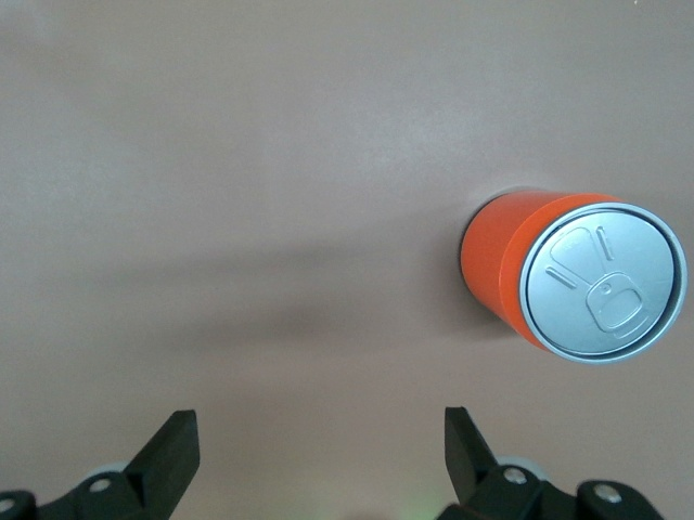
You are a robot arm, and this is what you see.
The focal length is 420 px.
Q1. how far do the fingers have to go forward to get to the can at (581, 271)
Answer in a sentence.
A1. Looking down the gripper's axis, the fingertips are behind the can at (581, 271) by 25.0 centimeters.

Q2. left/right + up/down from the gripper's centerline to the can at (581, 271)
Answer in a sentence.
A2. To aim the arm at the can at (581, 271), jog it 24.2 centimeters right and 2.1 centimeters up.

